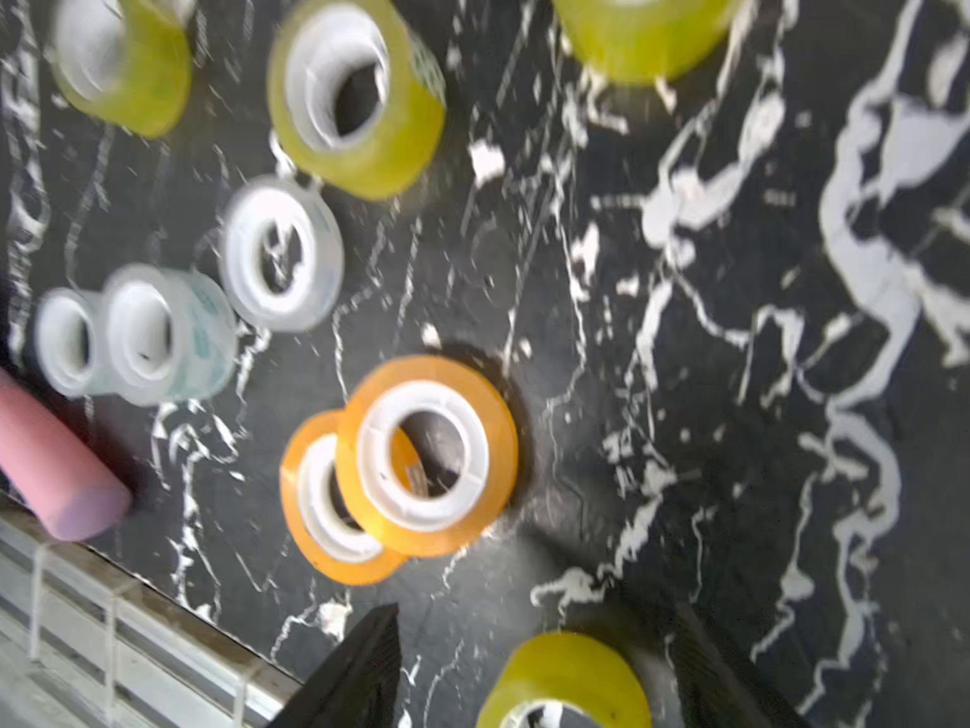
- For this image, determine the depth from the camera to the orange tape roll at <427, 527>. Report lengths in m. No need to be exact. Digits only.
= 0.12
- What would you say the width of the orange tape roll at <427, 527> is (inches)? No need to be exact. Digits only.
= 2
